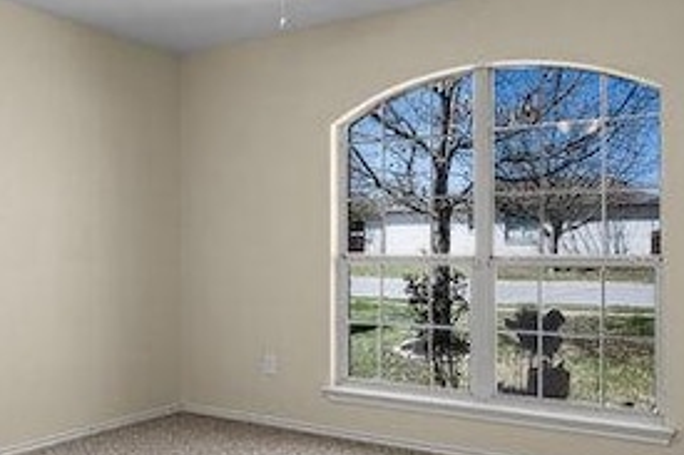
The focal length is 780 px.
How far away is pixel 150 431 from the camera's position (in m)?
4.49

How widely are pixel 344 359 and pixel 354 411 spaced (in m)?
0.33

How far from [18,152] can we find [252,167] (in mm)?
1368

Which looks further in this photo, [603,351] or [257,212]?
[257,212]

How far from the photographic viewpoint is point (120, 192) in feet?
15.5

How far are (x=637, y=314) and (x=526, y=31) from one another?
58.4 inches

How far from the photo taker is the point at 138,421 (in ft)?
15.5

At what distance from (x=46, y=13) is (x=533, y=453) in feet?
11.4

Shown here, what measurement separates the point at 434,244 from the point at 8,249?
2.30m

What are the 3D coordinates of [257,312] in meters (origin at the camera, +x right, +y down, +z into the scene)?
(-0.53, 0.52, 4.78)

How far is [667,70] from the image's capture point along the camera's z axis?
3595 millimetres

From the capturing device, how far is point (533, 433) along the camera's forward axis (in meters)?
3.85

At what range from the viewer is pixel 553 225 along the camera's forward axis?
158 inches

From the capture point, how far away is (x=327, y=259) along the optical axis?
4559mm

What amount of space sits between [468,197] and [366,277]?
30.7 inches

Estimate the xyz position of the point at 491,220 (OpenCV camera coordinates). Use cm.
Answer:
(78, -4, 417)

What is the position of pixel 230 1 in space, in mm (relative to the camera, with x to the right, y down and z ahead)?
(-590, -1181, 4099)

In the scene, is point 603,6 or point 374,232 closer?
point 603,6

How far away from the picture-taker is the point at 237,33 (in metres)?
4.71

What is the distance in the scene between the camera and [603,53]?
12.3 ft

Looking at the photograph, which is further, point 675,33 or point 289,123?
point 289,123
